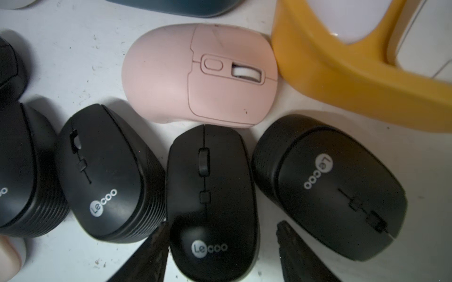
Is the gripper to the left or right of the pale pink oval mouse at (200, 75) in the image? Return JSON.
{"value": "right"}
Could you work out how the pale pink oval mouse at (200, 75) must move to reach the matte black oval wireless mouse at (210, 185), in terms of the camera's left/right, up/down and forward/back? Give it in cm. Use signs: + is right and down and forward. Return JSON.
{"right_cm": 0.4, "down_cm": 5.9, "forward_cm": 0.7}
